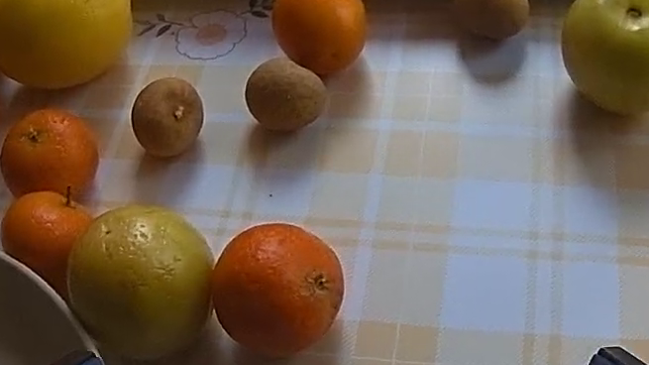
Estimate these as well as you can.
**Question:** When the yellow-green citrus is dragged toward the photo's centre, which side of it trails, right or left?
**Answer:** left

**Question:** If a line-scan sensor read this frame column by column starting from the left edge, which would it capture first, the green apple or the orange mandarin at x=277, y=290?
**Answer:** the orange mandarin

**Question:** Reading the picture like a line of English text, which of the green apple or the orange mandarin at x=277, y=290 would you reach last?
**Answer:** the green apple

**Question:** Sweeping your eyes across from the right edge, would the yellow-green citrus be seen before or after the midpoint?
**Answer:** after

